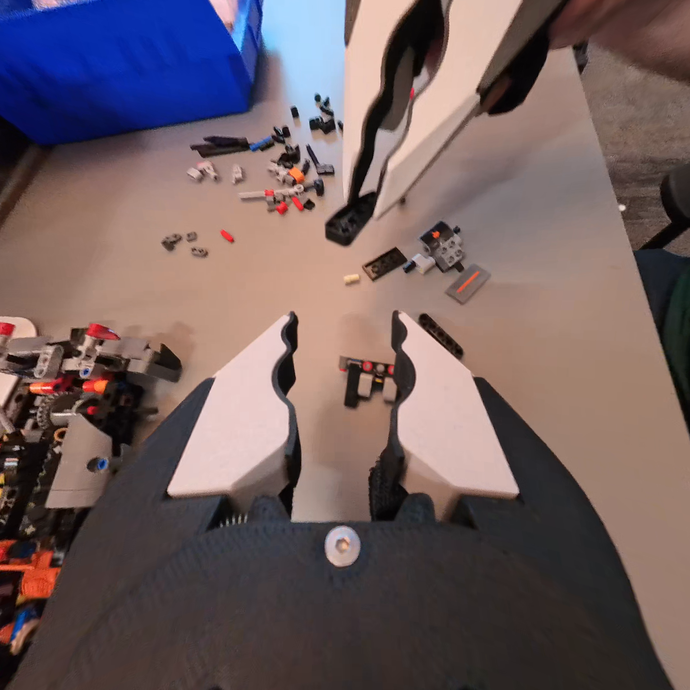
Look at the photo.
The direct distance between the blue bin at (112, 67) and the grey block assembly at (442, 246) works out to 14.2 inches.
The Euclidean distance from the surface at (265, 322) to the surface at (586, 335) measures 8.8 inches.
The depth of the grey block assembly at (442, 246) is 8.2 inches.
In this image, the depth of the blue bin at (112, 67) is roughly 11.0 inches.
